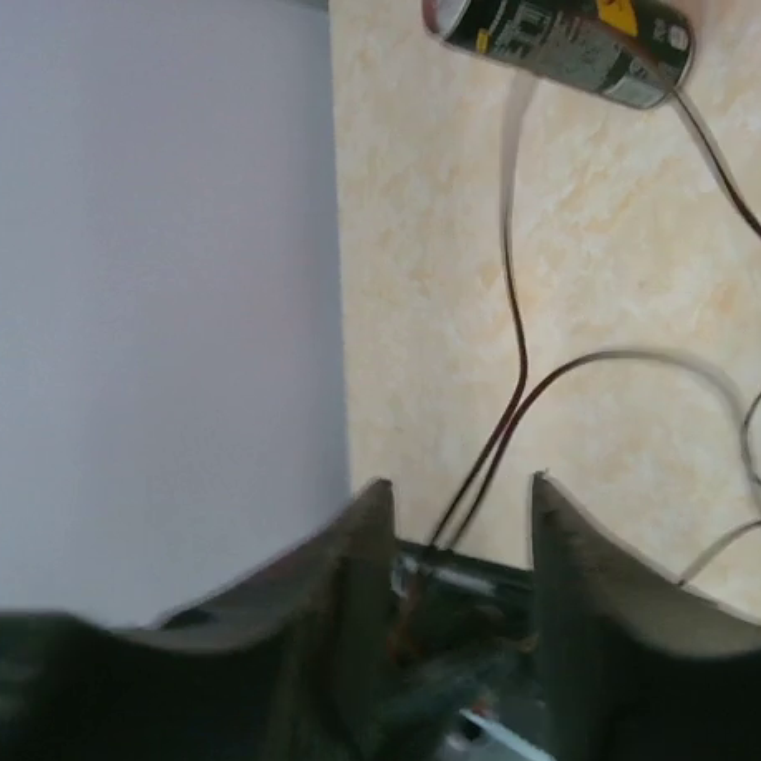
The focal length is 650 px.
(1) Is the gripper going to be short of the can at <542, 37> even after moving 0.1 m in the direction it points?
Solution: Yes.
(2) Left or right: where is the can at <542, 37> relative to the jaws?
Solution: Right.
